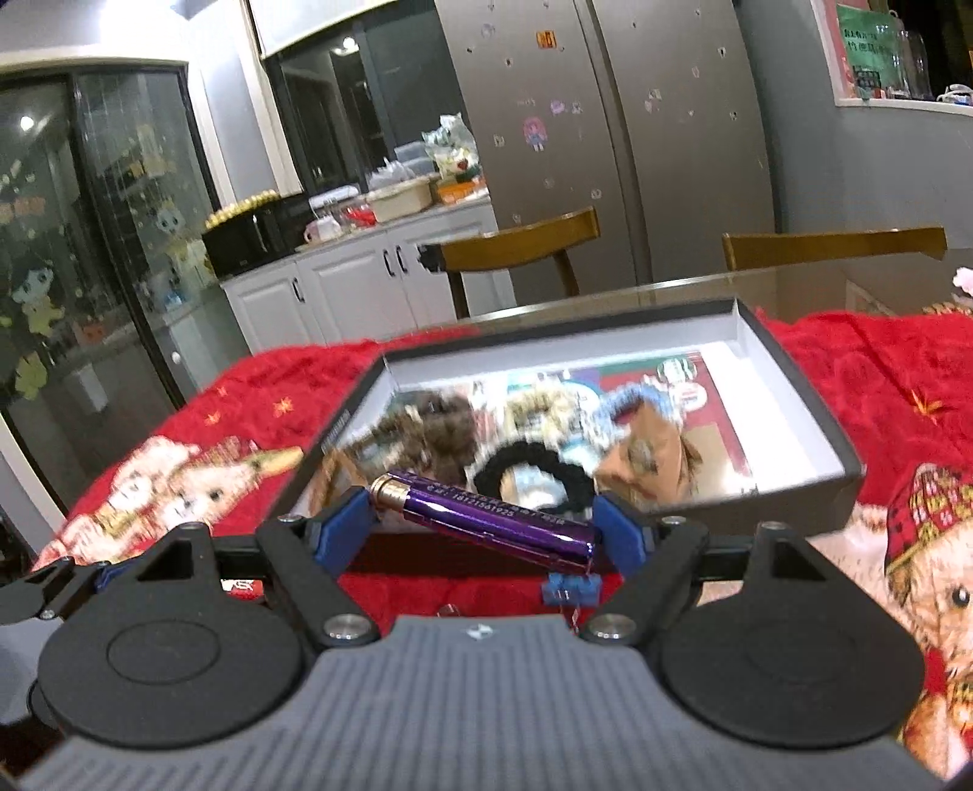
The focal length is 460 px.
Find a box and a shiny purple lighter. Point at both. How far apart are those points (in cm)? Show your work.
Box: pixel (791, 388), depth ≈ 23.8 cm
Shiny purple lighter: pixel (487, 516), depth ≈ 12.8 cm
Difference in the image plane ≈ 19.7 cm
Depth difference = 23.8 - 12.8 = 11.0 cm
Distance = √(difference in the image plane² + depth difference²) = √(19.7² + 11.0²) = 22.6 cm
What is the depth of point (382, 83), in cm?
184.4
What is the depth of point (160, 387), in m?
1.68
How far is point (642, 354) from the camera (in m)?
0.35
